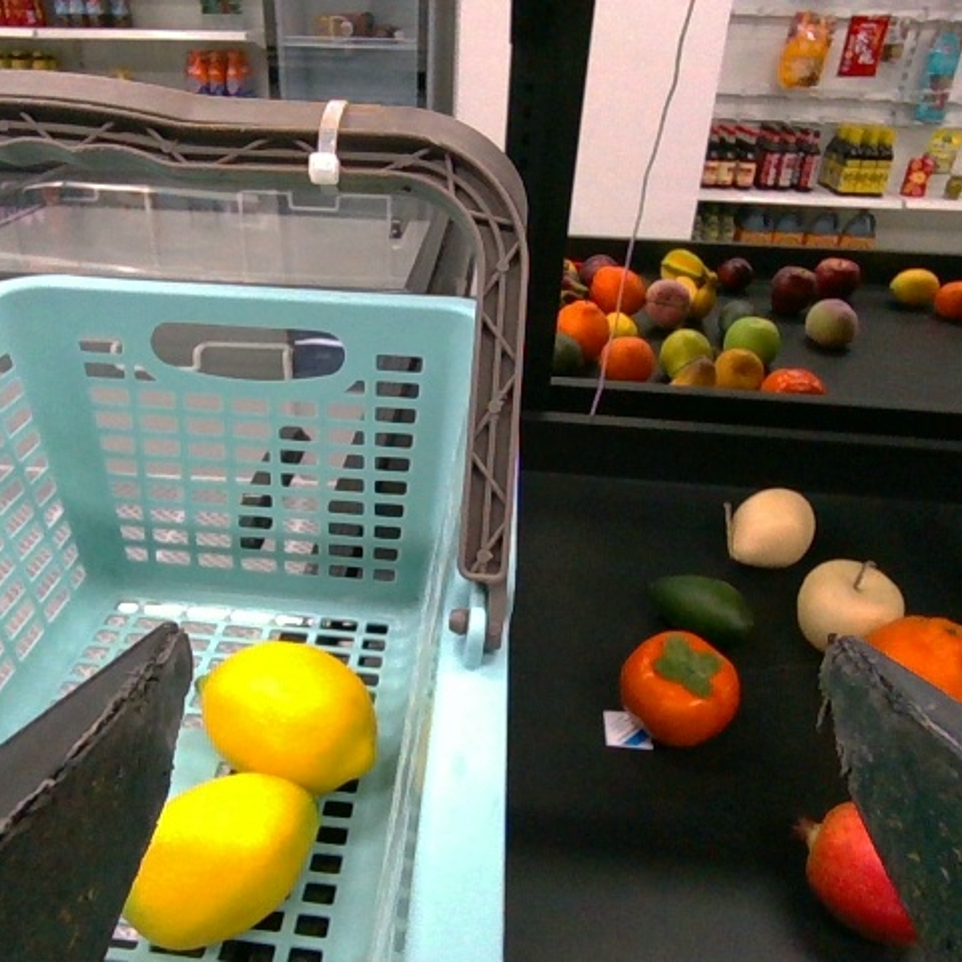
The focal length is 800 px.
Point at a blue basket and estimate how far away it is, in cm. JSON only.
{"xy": [27, 490], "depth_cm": 43.1}
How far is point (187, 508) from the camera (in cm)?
47.6
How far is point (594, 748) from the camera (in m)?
0.615
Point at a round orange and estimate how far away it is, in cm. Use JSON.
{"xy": [940, 650], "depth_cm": 60.0}
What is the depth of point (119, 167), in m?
0.205
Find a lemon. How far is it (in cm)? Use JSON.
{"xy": [289, 712], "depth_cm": 35.7}
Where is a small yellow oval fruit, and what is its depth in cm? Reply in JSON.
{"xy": [770, 526], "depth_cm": 78.8}
